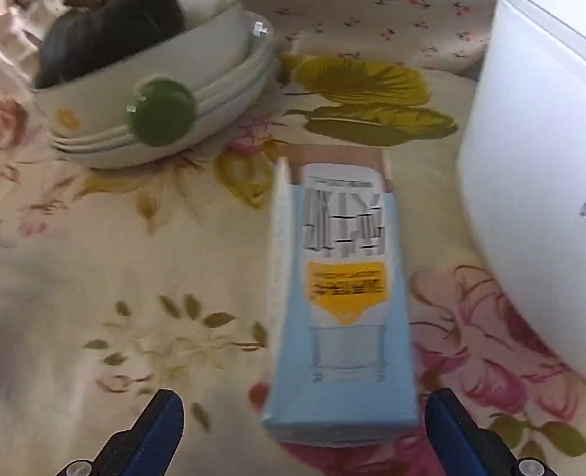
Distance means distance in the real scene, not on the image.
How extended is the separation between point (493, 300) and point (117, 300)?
0.562 feet

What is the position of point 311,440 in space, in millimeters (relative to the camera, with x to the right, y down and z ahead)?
(6, 64, 106)

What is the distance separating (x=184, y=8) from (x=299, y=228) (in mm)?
195

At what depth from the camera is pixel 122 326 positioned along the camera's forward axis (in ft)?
0.490

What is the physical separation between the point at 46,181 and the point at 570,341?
32.1 cm

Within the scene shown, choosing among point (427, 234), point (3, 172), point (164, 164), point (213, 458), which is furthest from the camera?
point (3, 172)

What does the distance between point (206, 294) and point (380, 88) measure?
0.196m

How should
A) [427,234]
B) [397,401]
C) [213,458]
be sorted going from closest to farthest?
[397,401] → [213,458] → [427,234]

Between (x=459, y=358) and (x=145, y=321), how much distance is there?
0.133 metres

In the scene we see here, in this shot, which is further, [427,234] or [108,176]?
[108,176]

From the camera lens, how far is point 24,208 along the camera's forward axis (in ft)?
0.692

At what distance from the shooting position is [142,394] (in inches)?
5.09

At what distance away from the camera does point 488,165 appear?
5.45 inches

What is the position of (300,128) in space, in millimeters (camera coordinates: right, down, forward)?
(4, -70, 227)

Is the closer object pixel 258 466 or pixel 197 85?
pixel 258 466

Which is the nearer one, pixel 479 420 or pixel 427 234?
pixel 479 420

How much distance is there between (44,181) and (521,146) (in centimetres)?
28.5

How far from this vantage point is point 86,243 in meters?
0.183

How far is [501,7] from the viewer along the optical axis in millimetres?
115

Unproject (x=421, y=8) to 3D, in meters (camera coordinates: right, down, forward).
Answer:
(0.101, -0.194, 0.251)

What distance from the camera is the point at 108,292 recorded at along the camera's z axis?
0.161 m

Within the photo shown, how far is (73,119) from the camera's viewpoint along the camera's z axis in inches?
6.86

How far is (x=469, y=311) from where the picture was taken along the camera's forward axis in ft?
0.472
